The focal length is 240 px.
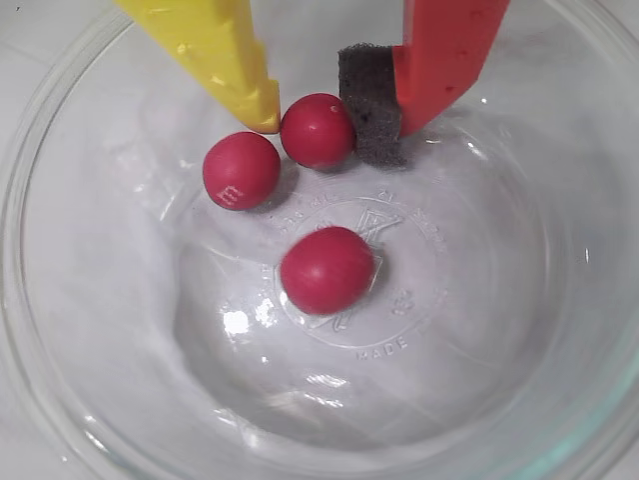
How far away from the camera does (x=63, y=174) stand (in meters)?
0.12

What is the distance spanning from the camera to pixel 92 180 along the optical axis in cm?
11.8

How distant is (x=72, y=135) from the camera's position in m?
0.12

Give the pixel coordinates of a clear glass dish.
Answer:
(559, 301)

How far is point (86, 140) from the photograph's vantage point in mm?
118

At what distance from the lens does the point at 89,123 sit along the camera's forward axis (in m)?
0.12

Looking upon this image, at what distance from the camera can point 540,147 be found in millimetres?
104

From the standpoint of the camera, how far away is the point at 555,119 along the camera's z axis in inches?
4.03
